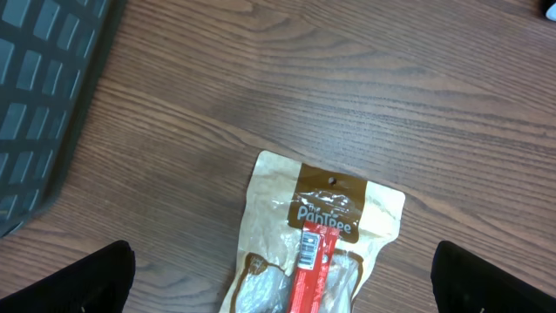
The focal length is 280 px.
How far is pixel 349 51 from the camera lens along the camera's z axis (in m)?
0.285

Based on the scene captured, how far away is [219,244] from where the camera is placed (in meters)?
0.291

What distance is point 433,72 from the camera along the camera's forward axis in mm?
285

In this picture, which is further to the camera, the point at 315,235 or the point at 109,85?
the point at 109,85

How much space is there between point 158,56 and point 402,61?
0.247 m

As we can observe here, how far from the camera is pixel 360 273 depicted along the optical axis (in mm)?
278

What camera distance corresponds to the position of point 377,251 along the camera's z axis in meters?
0.282

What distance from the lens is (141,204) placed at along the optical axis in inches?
11.43

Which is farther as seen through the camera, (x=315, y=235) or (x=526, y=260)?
(x=526, y=260)

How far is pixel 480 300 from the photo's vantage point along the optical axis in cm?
7.3

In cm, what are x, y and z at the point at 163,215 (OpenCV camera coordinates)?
(-11.8, 6.1, 29.0)

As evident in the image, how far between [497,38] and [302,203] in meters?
0.259

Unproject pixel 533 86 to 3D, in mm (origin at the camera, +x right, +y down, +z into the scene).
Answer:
(261, -71, 285)

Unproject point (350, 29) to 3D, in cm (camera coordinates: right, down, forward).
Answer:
(7.3, -12.8, 28.5)

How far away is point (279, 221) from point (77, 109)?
0.694ft

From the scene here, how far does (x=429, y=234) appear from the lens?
0.289m

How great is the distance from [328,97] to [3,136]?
25.7 cm

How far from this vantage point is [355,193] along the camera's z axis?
0.907 feet

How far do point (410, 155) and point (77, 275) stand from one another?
287 millimetres

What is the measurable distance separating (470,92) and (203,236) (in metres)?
0.310
